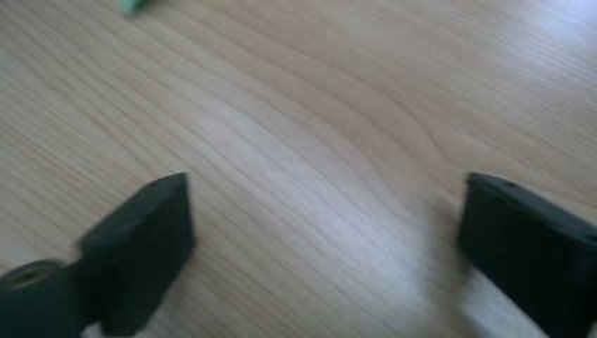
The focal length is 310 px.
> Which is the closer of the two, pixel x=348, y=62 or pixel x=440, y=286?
Pixel x=440, y=286.
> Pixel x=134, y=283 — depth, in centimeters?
Around 6.2 centimeters.
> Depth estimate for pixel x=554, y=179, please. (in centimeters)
Around 10.7 centimeters.
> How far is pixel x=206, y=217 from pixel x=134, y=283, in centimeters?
Around 4.2 centimeters.
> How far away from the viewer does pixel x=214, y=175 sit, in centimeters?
Around 11.0 centimeters.
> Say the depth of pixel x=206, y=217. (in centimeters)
Around 10.4 centimeters.
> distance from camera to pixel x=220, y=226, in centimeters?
Around 10.3 centimeters.
